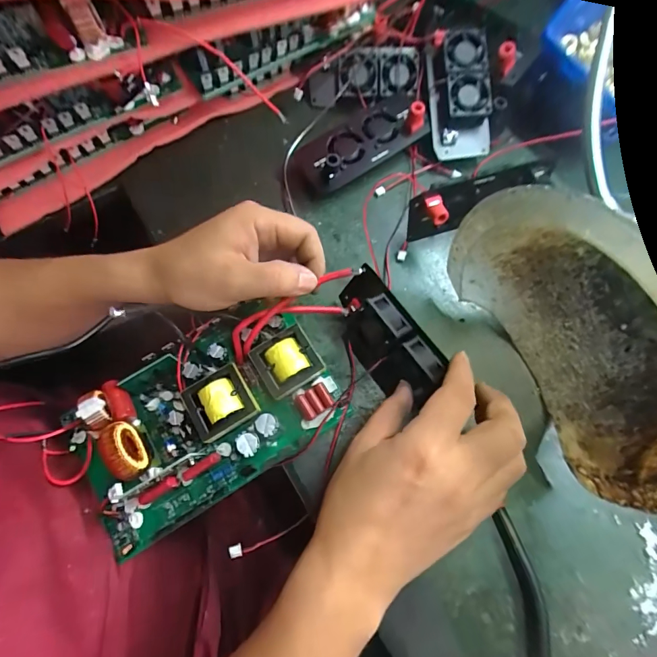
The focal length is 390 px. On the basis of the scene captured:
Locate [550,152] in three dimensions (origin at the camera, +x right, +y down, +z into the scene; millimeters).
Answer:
(204, -162, 362)

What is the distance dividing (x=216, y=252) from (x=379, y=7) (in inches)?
16.56

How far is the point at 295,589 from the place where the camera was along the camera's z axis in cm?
23.1

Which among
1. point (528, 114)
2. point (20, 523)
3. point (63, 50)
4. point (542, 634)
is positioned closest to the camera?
point (20, 523)

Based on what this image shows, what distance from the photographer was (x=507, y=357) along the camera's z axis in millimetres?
357

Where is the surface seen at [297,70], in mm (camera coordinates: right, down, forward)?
(-37, -307, 468)

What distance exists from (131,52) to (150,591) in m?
0.440

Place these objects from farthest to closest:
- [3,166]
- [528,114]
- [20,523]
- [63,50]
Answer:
[528,114]
[3,166]
[63,50]
[20,523]

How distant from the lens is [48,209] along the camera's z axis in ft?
1.255

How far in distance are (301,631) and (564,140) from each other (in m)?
0.428

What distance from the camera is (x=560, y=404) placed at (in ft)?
1.077

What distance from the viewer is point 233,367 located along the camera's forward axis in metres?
0.308

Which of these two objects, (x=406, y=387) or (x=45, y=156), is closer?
(x=406, y=387)

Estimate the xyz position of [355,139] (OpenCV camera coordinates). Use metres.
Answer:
(0.029, -0.205, 0.426)

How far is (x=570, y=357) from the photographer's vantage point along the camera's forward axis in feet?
1.110

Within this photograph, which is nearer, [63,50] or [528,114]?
[63,50]

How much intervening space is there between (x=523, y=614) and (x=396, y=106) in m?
0.478

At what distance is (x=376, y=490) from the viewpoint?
0.227m

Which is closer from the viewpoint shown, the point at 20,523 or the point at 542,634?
the point at 20,523

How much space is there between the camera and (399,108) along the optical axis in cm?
43.5

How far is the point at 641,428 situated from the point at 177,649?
39.5 centimetres

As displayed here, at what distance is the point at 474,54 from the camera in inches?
16.06

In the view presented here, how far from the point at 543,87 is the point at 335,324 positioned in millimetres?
363
